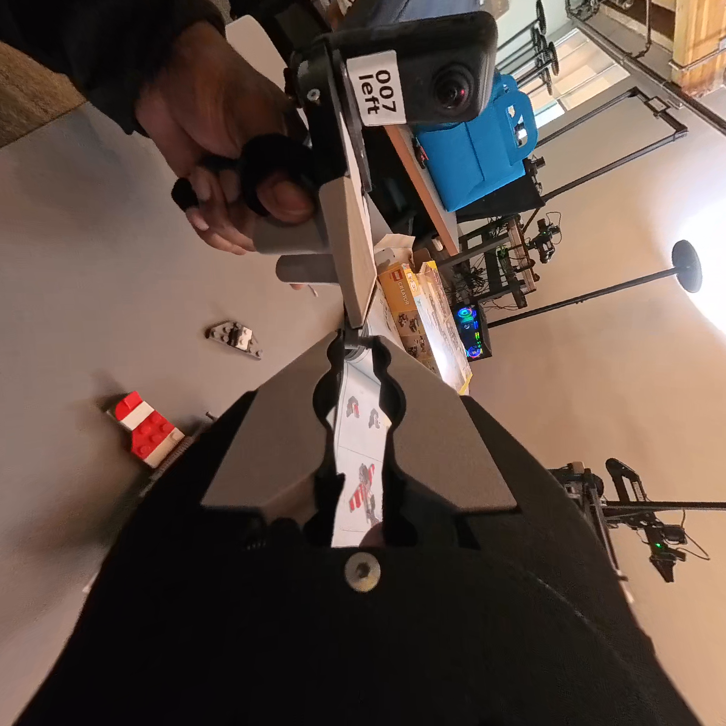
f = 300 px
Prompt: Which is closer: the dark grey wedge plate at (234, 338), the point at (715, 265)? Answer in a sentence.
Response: Between the dark grey wedge plate at (234, 338) and the point at (715, 265), the one more in the foreground is the dark grey wedge plate at (234, 338).

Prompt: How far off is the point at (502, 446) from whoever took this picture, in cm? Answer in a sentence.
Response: The point at (502, 446) has a depth from the camera of 7.9 cm.

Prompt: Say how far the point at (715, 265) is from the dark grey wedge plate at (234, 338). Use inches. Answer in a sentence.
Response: A straight line from the point at (715, 265) to the dark grey wedge plate at (234, 338) would be 147.7 in long.

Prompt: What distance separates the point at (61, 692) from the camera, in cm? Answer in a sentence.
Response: Looking through the camera, the point at (61, 692) is about 4.1 cm away.

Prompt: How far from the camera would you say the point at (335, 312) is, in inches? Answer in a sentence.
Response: The point at (335, 312) lies at roughly 14.7 in from the camera.

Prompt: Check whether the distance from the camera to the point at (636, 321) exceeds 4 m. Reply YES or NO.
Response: NO.

